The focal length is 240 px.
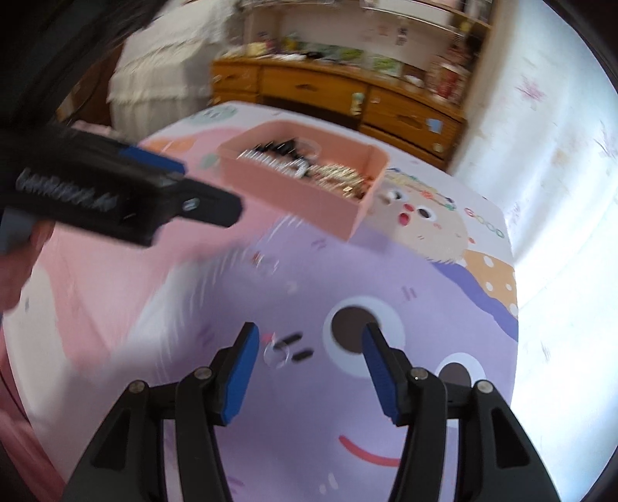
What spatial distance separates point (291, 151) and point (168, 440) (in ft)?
1.012

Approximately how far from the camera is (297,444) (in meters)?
0.121

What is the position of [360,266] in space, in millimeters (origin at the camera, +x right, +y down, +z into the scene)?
(46, 0, 211)

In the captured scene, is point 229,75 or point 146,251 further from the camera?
point 229,75

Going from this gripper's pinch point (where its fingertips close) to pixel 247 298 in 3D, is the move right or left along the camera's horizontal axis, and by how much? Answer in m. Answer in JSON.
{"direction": "left", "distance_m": 0.050}

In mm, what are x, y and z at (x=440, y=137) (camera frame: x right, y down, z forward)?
(445, -439, 630)

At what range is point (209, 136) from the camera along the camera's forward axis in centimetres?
33.8

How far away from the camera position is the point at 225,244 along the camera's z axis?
0.678ft

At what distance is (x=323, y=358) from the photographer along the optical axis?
159mm

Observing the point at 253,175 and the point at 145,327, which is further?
the point at 253,175

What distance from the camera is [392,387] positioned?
0.071 m

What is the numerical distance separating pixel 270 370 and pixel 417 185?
315 millimetres

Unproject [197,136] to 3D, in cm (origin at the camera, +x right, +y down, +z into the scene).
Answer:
(-19.7, -22.6, 33.5)

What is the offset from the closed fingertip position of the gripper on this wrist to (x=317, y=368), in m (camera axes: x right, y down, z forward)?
(0.004, 0.035, 0.025)

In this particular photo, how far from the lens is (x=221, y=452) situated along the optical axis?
11.0 centimetres

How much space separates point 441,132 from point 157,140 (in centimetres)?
81.2

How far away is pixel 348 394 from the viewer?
5.72 inches

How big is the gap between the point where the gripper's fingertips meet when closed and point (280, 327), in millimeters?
47

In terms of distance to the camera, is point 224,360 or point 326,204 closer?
point 224,360

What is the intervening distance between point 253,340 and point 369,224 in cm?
18.2

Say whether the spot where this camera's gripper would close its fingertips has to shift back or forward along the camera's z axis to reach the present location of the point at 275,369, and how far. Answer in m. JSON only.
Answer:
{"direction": "forward", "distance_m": 0.022}

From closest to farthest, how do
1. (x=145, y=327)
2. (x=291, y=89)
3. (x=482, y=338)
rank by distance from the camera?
(x=145, y=327) < (x=482, y=338) < (x=291, y=89)

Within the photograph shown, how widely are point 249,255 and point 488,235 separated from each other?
328 millimetres

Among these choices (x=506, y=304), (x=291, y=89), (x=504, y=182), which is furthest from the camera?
(x=291, y=89)

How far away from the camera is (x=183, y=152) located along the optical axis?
0.302 m

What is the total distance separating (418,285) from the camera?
0.678 ft

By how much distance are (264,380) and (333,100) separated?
92.5cm
